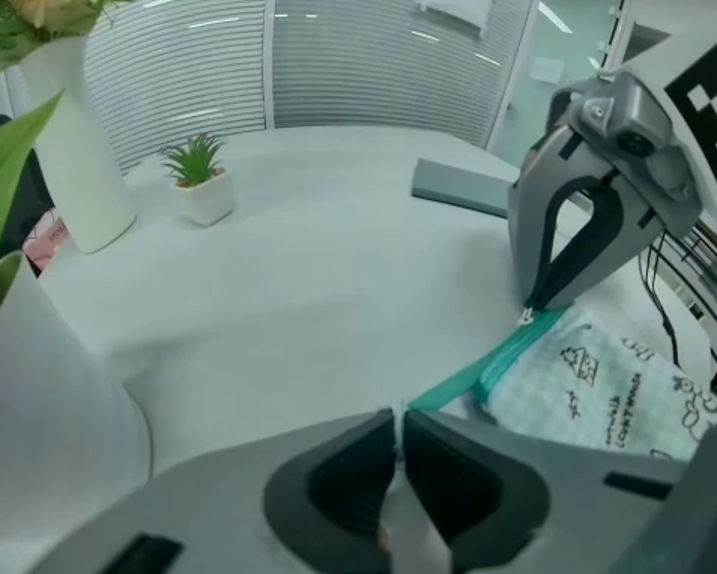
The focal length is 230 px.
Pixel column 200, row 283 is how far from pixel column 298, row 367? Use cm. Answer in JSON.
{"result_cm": 11}

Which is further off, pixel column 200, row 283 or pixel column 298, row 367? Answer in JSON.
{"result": "pixel column 200, row 283"}

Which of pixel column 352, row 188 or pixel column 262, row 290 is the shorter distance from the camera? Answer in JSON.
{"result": "pixel column 262, row 290"}

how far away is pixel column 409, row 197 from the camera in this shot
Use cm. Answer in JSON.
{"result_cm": 28}

